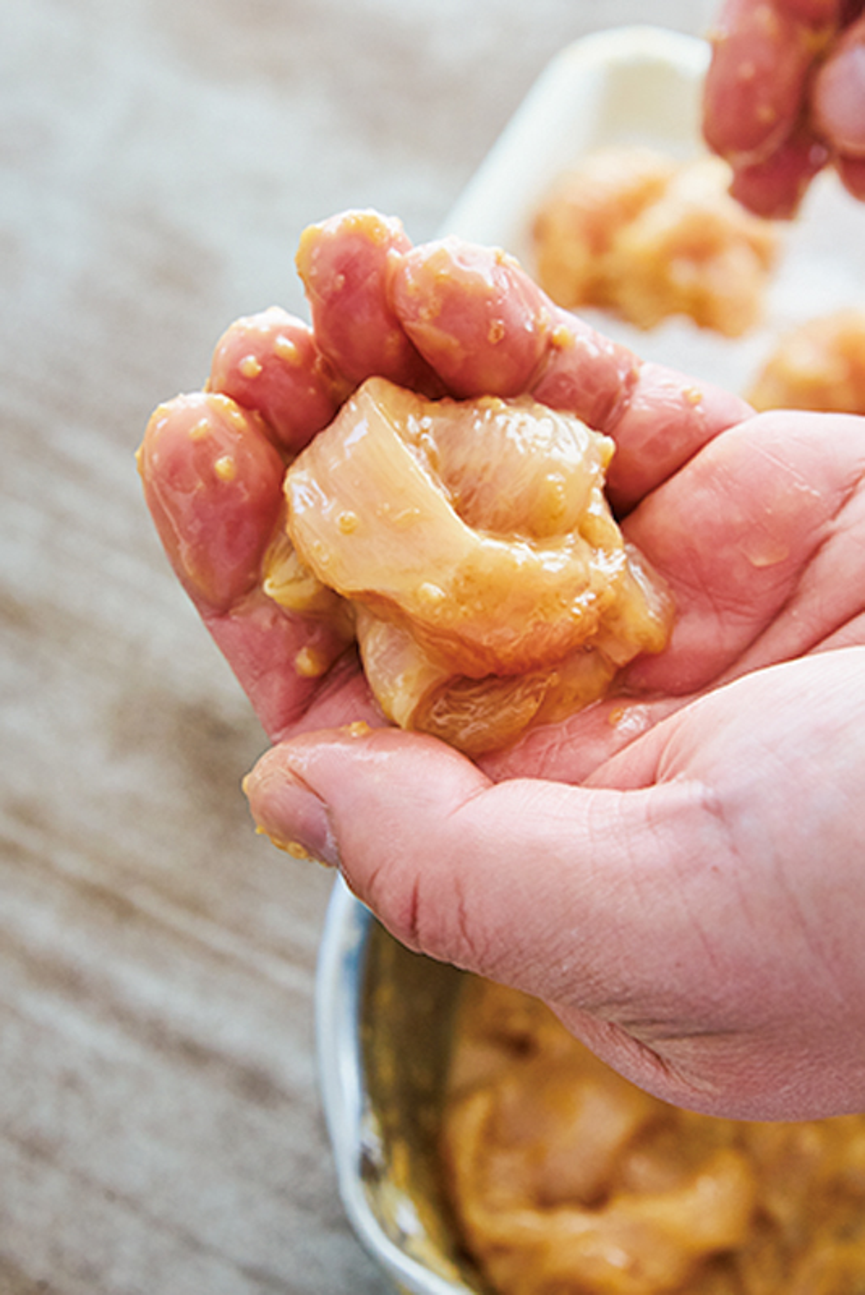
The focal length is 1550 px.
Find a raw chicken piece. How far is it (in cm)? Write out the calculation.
Location: (468, 559)
Opposite edges: (323, 433), (611, 679)
Span in the image = √((611 - 323)² + (679 - 433)²) = 379 px
Physical span ≈ 6.3 cm
Depth = focal length · physical span / span in the image = 1550 · 6.3 / 379 = 25.8 cm
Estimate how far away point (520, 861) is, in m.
0.24
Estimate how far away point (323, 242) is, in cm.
25.0
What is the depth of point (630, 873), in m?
0.23
